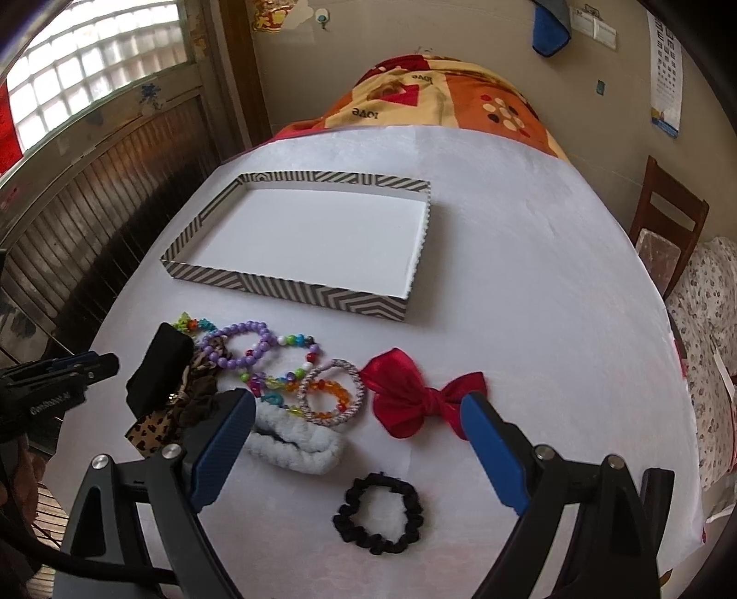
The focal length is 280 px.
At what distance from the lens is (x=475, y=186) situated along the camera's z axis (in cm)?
39.4

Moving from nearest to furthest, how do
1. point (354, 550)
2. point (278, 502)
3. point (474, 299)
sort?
1. point (354, 550)
2. point (278, 502)
3. point (474, 299)

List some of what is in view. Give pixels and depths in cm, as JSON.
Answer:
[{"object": "satin red bow", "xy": [410, 401], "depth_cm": 20.6}, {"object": "fluffy white scrunchie", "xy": [295, 445], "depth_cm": 17.7}]

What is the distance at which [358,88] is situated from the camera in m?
0.534

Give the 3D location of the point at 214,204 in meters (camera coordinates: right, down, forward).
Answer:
(-0.229, -0.176, 0.388)

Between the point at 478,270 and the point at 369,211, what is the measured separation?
17.1 cm

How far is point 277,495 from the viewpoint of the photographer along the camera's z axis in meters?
0.184

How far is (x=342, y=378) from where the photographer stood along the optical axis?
0.241 metres

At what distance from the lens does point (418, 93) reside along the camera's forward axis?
45.4 cm

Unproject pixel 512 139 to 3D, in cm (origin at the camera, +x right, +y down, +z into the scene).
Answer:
(29.9, -33.4, 40.2)

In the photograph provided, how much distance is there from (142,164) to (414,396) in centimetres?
64.3

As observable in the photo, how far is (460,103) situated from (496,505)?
0.695 metres

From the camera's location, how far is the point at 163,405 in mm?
215

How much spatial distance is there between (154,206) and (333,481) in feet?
2.032

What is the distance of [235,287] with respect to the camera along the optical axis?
11.93 inches

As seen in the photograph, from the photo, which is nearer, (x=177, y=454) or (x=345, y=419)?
(x=177, y=454)

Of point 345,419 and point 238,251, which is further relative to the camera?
point 238,251

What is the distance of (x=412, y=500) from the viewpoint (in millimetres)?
166
